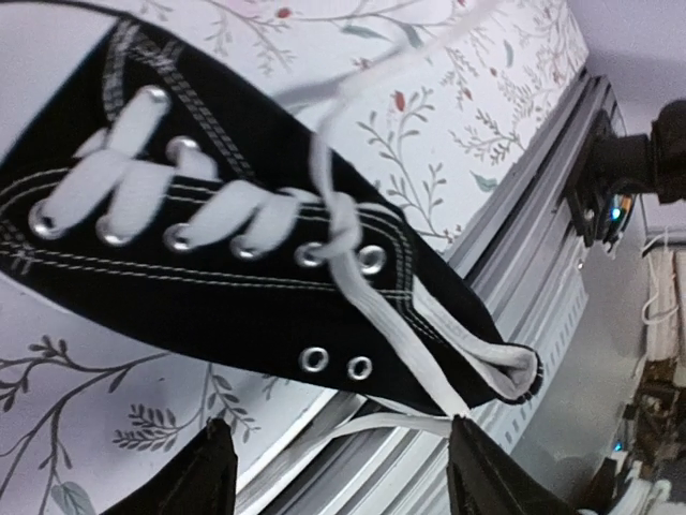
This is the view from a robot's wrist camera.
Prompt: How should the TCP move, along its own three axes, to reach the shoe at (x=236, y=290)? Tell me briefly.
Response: Should be 2.7 centimeters left, 4.0 centimeters up and 1.5 centimeters forward.

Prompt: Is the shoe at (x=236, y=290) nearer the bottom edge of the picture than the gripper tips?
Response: No.

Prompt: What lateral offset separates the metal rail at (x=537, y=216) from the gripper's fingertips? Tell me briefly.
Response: Just about 14.5 centimeters right.

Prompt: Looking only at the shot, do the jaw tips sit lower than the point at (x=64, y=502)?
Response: No.

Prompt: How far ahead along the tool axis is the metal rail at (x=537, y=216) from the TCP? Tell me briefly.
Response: Something like 16.8 centimeters.

